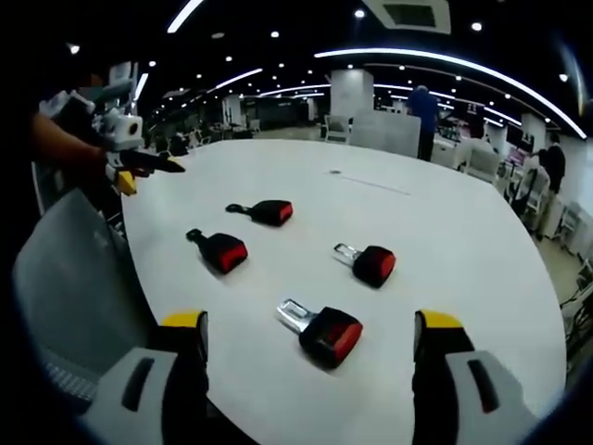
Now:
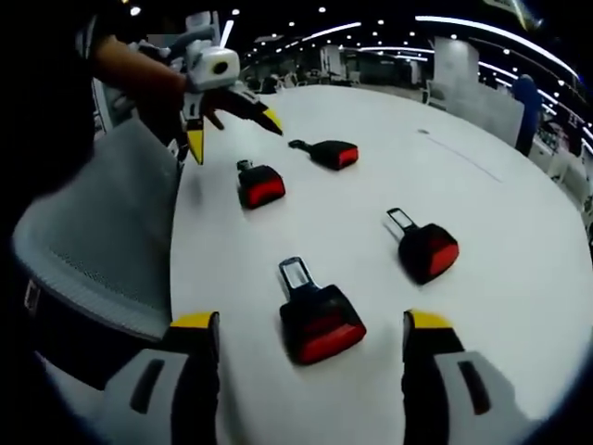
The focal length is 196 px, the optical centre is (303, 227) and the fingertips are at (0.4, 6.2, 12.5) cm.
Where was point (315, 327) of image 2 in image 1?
[330, 337]
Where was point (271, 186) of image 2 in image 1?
[236, 252]
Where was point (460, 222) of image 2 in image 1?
[390, 237]
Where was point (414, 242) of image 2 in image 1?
[363, 262]
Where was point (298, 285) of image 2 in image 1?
[301, 316]
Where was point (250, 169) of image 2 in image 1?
[208, 238]
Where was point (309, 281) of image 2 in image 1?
[307, 311]
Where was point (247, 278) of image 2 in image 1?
[254, 328]
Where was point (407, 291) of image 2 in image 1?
[369, 294]
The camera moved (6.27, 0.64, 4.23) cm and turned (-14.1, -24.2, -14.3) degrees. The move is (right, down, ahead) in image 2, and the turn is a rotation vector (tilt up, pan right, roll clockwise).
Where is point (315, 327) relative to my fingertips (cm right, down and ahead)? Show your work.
Match in image 1: (330, 337)
Lens distortion: large, but it mostly cancels out here
With the camera's turn undone = (330, 337) rotated by (14.1, 24.2, 14.3) degrees = (392, 303)
Shift in x = 392 - 315 = 77 px
Pixels from centre = 392 - 303 = 89 px
Depth = (focal length * move right - pixels from centre * move ahead) / shift = (196 * 6.27 - 89 * 4.23) / 77 = (1228.92 - 376.47) / 77 = 852.45 / 77 = 11.1 cm
Right of the camera ≈ 0.8 cm
Down from the camera ≈ 6.2 cm
From the fingertips = (right, down, depth) - fingertips = (0.8, 6.2, 11.1) - (0.4, 6.2, 12.5) = (0.4, 0.0, -1.4) cm
Would closing now pinch that exact spot? yes
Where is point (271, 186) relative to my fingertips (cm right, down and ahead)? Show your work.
Match in image 1: (236, 252)
Lens distortion: small
With the camera's turn undone = (236, 252) rotated by (14.1, 24.2, 14.3) degrees = (323, 197)
Shift in x = 323 - 271 = 52 px
Pixels from centre = 323 - 303 = 20 px
Depth = (focal length * move right - pixels from centre * move ahead) / shift = (196 * 6.27 - 20 * 4.23) / 52 = (1228.92 - 84.6) / 52 = 1144.32 / 52 = 22.0 cm
Right of the camera = (x - centre x) * depth / focal length = (271 - 303) * 22.0 / 196 = -3.6 cm
Down from the camera = (y - centre y) * depth / focal length = (186 - 227) * 22.0 / 196 = -4.6 cm
From the fingertips = (right, down, depth) - fingertips = (-3.6, -4.6, 22.0) - (0.4, 6.2, 12.5) = (-4.0, -10.8, 9.5) cm
Would closing now pinch that exact spot? no
